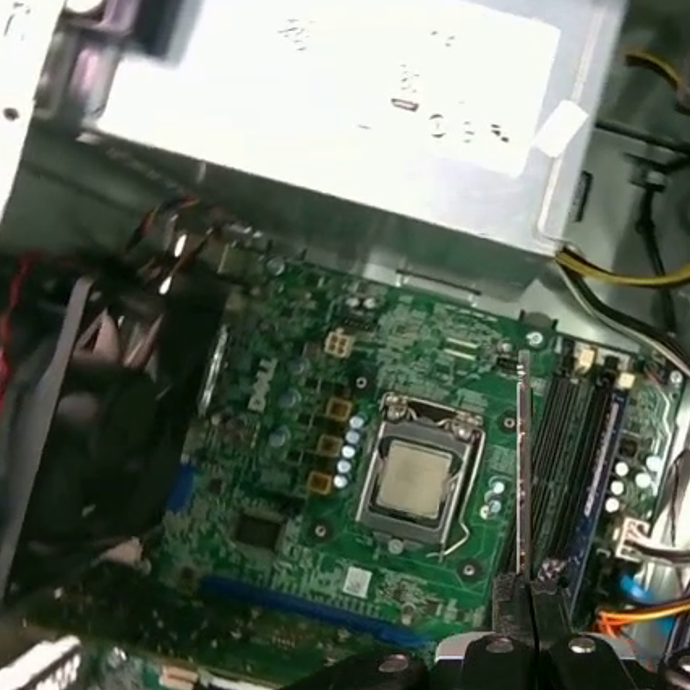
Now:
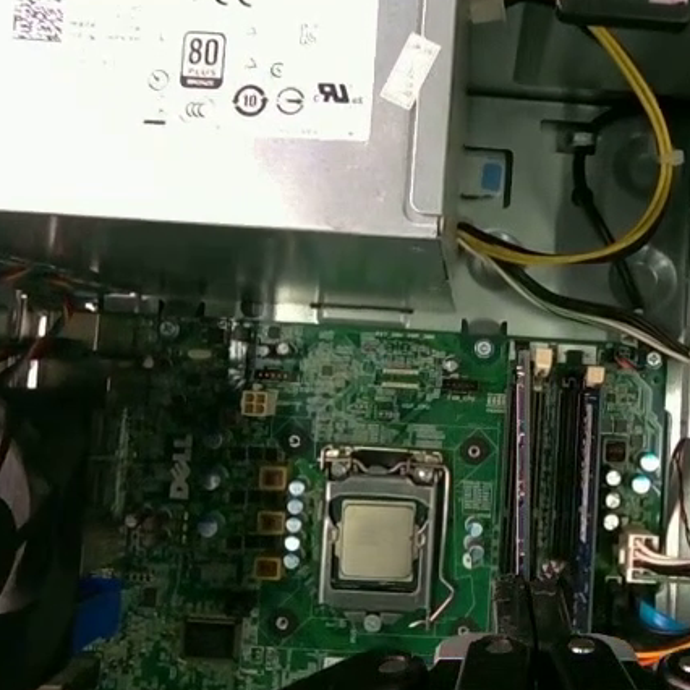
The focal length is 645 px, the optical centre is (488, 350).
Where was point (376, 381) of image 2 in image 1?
[440, 346]
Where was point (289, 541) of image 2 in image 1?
[341, 464]
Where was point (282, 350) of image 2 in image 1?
[368, 305]
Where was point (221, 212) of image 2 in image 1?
[399, 205]
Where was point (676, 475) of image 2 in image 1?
[673, 478]
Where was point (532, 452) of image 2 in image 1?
[557, 434]
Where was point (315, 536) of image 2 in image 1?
[362, 465]
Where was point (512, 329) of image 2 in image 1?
[561, 326]
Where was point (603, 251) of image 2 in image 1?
[654, 280]
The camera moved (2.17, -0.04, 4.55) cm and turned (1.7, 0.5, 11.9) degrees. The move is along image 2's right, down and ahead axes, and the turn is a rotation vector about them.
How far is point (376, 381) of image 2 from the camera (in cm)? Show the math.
In image 1: (440, 346)
Lens distortion: small
Corrected for the turn = (440, 346) rotated by (-1.7, -0.5, -11.9) degrees = (437, 376)
Parallax in x = 437 - 376 = 61 px
Pixels from centre = 437 - 488 = -51 px
Depth = (focal length · move right - pixels from centre · move ahead) / parallax = (645 · 2.17 - (-51) · 4.55) / 61 = (1399.65 - (-232.05)) / 61 = 1631.7 / 61 = 26.7 cm
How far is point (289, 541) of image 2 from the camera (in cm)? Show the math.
In image 1: (341, 464)
Lens distortion: small
Corrected for the turn = (341, 464) rotated by (-1.7, -0.5, -11.9) degrees = (363, 513)
Parallax in x = 363 - 289 = 74 px
Pixels from centre = 363 - 488 = -125 px
Depth = (focal length · move right - pixels from centre · move ahead) / parallax = (645 · 2.17 - (-125) · 4.55) / 74 = (1399.65 - (-568.75)) / 74 = 1968.4 / 74 = 26.6 cm
